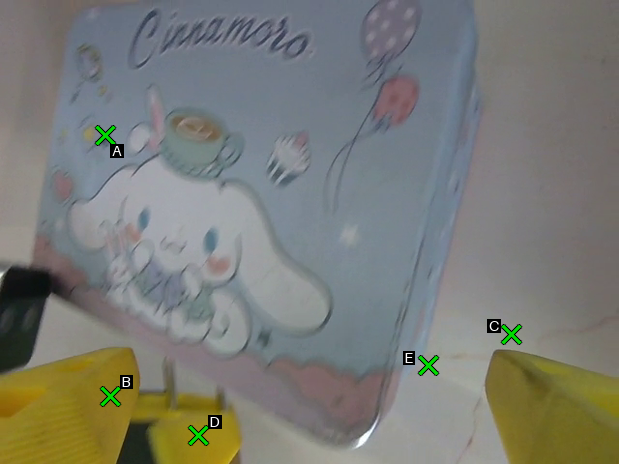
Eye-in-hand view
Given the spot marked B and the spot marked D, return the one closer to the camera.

The spot marked B

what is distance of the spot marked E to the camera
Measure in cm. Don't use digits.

Seventeen centimetres

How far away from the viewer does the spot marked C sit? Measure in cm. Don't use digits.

Fifteen centimetres

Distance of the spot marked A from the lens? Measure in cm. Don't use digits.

Fifteen centimetres

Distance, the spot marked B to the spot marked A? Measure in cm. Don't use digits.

Eleven centimetres

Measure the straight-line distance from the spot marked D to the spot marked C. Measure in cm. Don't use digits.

Thirteen centimetres

